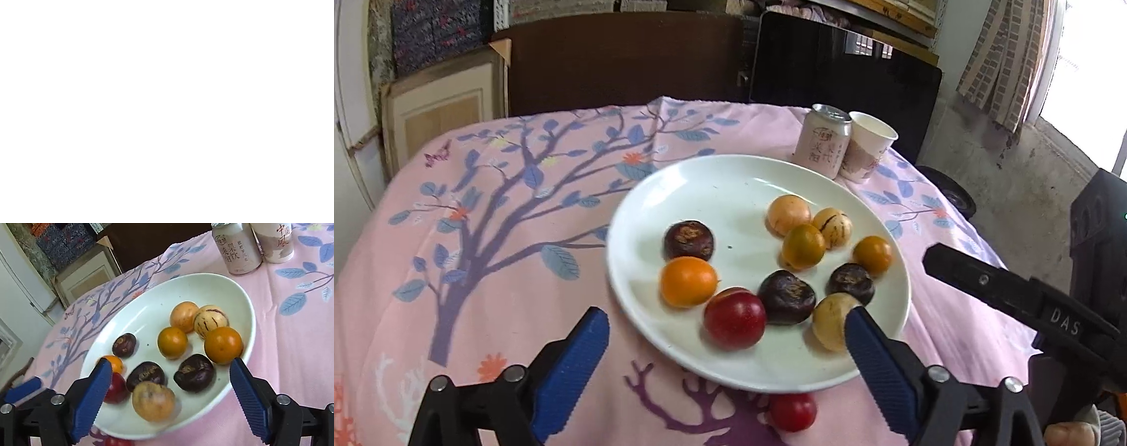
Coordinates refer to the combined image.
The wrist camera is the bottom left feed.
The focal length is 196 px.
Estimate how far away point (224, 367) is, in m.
0.19
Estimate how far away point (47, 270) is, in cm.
139.3
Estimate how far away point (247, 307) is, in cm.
19.9
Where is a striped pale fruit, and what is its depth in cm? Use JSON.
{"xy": [210, 321], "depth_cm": 21.4}
